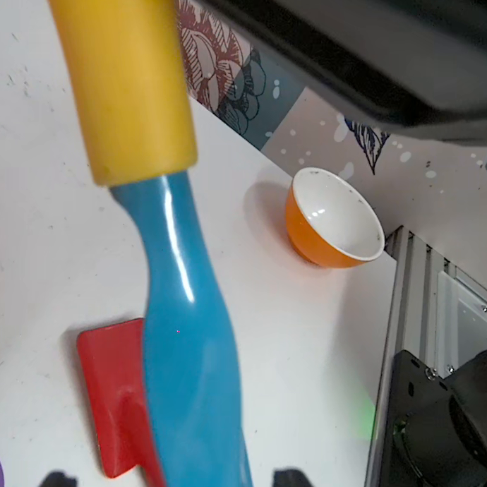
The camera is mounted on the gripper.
How wide does the hand have to open to take the orange bowl located at (329,248)? Use a full sentence.
The real-world width of the orange bowl located at (329,248) is close to 4.4 in.

I'd like the distance from the camera to the orange bowl located at (329,248). Use a full sentence.
The orange bowl located at (329,248) is at a depth of 18.7 in.

